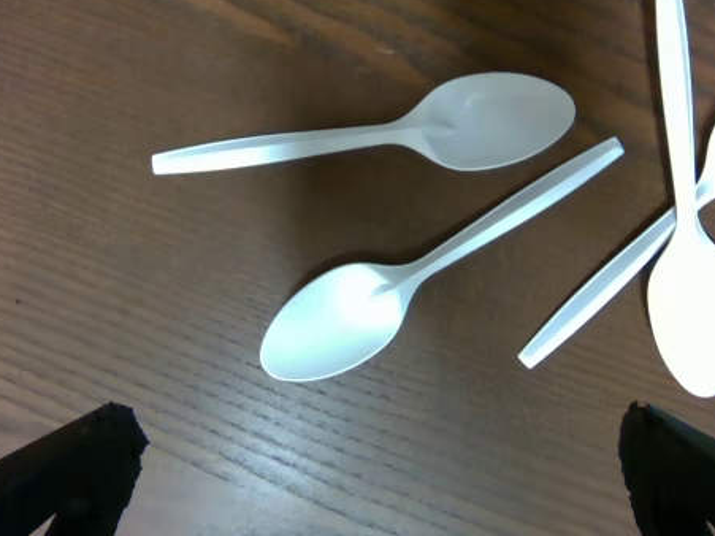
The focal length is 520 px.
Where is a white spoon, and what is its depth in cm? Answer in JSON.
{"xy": [693, 292], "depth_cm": 20.7}
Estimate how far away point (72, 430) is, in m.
0.079
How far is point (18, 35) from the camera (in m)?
0.211
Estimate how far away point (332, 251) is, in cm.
21.2
